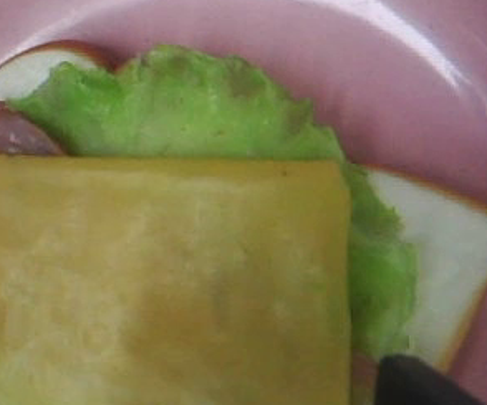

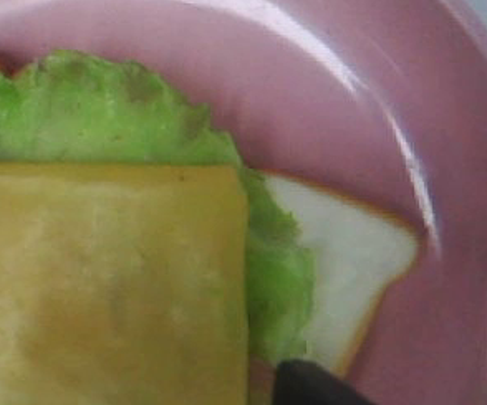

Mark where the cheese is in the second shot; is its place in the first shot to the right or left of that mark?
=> right
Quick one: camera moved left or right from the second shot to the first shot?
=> left
